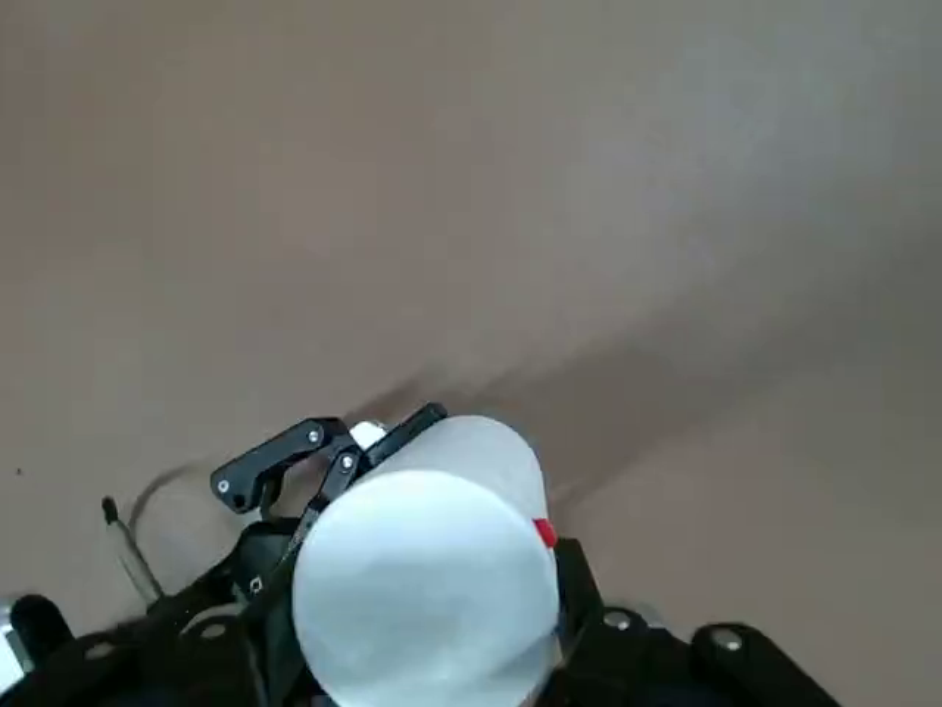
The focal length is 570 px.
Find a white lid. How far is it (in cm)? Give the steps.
Position in the image: (427, 597)
Edge pixels: (293, 589), (557, 589)
Apparent size = 557 - 293 = 264 px
Real size ~ 5.4 cm
Depth = focal length * real size / apparent size = 570 * 5.4 / 264 = 11.7 cm
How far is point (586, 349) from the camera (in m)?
0.300
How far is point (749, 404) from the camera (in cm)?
29.1
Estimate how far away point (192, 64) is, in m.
0.326
